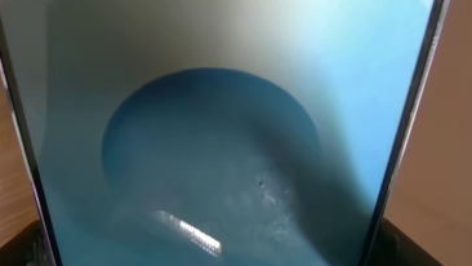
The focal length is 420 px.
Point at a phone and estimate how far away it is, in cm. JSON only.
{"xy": [214, 20], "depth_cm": 7.1}
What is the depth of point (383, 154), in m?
0.082
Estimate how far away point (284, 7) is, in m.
0.070
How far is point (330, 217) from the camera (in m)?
0.090
